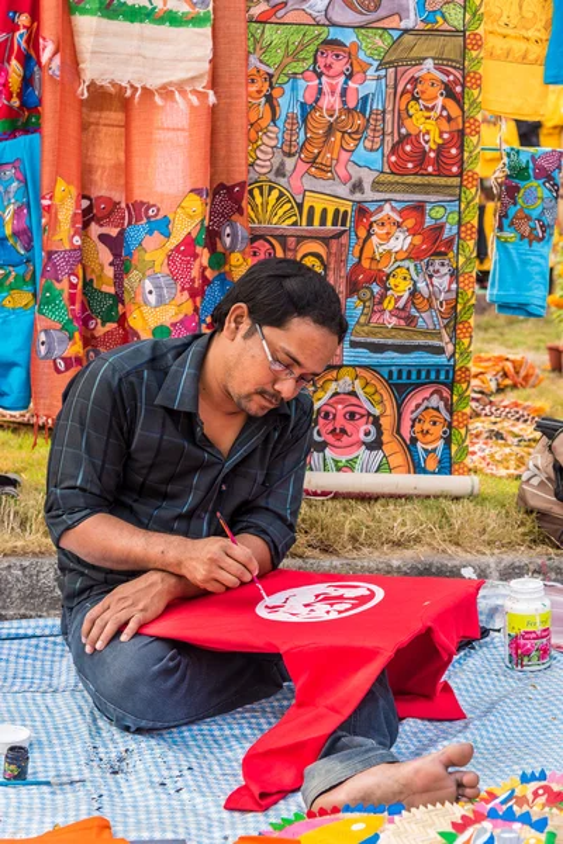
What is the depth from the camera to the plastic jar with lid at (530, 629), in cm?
355.1
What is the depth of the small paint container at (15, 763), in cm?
278.1
